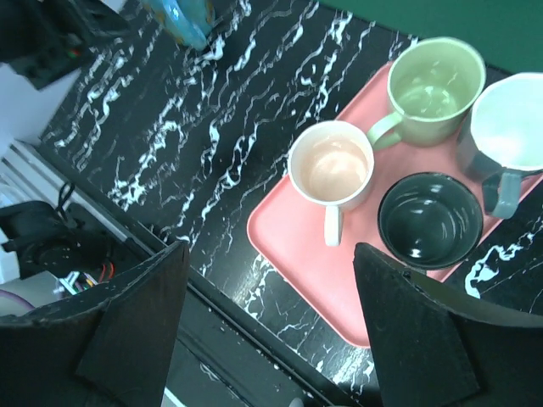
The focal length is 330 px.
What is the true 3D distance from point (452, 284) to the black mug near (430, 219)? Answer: 7.6cm
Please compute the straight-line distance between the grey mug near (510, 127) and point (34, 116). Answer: 74.1cm
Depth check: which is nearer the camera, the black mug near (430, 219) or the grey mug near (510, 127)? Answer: the grey mug
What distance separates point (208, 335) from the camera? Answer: 43.8cm
